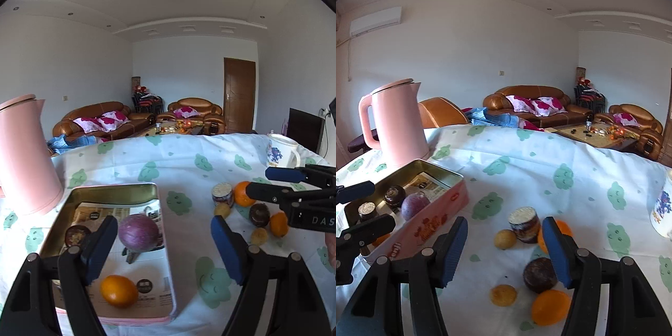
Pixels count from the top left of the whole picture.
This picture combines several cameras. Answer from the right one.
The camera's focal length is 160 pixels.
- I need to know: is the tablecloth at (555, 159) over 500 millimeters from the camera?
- no
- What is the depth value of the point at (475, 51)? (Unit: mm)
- 2168 millimeters
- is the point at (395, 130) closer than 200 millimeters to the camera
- no
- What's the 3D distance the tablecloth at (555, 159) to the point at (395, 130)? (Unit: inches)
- 15.1 inches
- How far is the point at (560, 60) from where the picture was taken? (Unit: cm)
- 314.9 centimeters
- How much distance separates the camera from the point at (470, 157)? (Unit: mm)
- 398 millimeters
